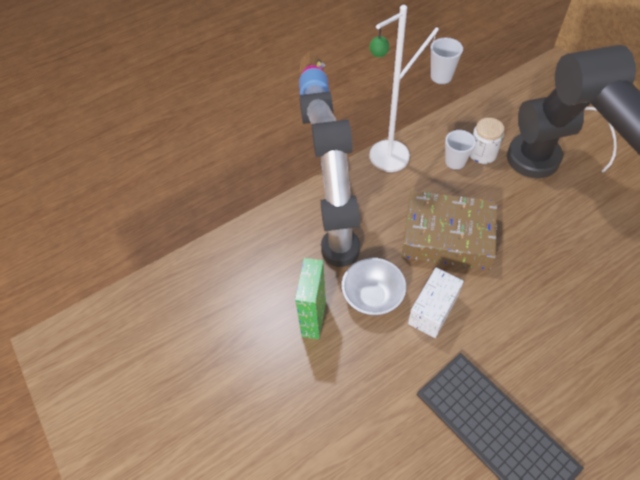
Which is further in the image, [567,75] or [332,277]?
[332,277]

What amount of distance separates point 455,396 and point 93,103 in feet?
7.42

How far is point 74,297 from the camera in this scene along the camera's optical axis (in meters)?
2.07

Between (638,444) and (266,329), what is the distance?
0.77 m

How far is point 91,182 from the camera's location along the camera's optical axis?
2.37 m

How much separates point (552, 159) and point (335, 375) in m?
0.78

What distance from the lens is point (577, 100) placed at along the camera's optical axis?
1.11m

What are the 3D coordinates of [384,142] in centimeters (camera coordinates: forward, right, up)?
(148.2, 17.3, 26.1)

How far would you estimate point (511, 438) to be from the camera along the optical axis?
105.5 cm

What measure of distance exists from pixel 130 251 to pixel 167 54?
118.3 cm

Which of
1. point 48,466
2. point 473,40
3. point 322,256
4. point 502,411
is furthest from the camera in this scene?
point 473,40

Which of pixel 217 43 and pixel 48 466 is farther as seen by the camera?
pixel 217 43

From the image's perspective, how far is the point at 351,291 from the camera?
4.064 ft

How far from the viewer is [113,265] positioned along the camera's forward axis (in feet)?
7.01

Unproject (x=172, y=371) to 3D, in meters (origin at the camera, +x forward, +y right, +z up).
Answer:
(1.169, -0.311, -0.278)

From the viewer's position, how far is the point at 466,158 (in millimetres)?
1405

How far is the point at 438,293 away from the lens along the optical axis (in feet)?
3.82

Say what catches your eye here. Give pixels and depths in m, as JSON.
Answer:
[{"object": "keyboard", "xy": [495, 426], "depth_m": 1.068}]
